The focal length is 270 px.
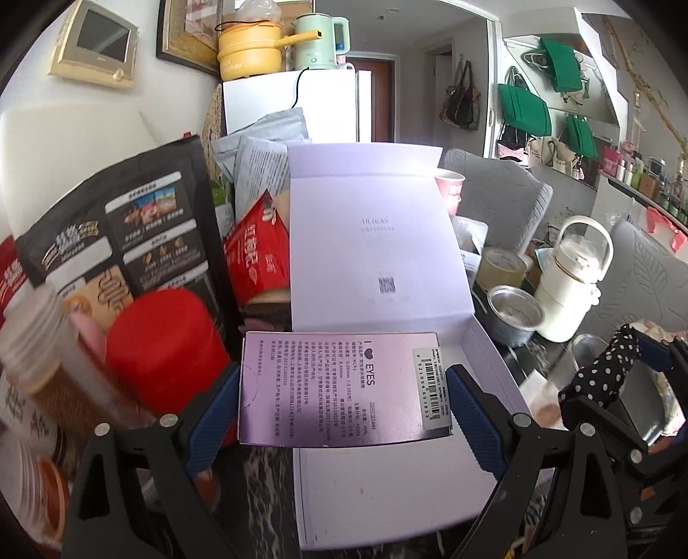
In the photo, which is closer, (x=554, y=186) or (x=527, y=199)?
(x=527, y=199)

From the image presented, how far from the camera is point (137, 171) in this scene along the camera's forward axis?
0.178m

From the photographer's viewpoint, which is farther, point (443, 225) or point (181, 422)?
point (443, 225)

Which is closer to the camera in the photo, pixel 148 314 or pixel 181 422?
pixel 181 422

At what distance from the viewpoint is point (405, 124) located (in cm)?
292.1

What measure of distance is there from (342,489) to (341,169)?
391 mm

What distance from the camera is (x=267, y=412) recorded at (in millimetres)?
93

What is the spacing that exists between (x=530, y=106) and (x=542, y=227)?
0.913 metres

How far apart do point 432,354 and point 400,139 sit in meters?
3.774

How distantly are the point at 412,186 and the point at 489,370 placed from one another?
0.273 metres

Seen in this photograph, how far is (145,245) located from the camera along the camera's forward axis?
20.3cm

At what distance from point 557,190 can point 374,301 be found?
7.306ft

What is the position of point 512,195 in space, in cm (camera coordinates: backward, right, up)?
(-54.1, 43.4, 24.6)

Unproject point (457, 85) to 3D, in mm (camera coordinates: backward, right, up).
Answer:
(-1531, 951, 1702)

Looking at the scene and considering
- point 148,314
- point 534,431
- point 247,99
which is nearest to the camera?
point 534,431

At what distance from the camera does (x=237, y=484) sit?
19.3 centimetres

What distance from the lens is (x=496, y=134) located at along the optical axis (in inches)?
54.17

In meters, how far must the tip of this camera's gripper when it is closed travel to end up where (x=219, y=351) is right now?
0.127

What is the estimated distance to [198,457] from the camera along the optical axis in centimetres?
6.2

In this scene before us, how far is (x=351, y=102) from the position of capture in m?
0.737

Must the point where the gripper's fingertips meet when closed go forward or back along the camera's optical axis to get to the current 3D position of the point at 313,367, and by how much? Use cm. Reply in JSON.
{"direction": "back", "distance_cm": 2.6}

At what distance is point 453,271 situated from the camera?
31.7 centimetres

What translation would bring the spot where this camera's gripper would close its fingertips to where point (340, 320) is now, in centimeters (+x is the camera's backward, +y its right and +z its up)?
(-16.0, -0.2, 0.2)

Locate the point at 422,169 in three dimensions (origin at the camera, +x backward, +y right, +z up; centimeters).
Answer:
(-35.9, 12.2, 18.5)

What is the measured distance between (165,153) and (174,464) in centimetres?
26.7

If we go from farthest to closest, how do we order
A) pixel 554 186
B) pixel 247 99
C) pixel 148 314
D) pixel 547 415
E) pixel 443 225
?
1. pixel 554 186
2. pixel 247 99
3. pixel 443 225
4. pixel 547 415
5. pixel 148 314

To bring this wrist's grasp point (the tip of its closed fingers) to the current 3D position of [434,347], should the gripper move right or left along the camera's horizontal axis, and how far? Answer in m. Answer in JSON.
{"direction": "right", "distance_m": 0.042}
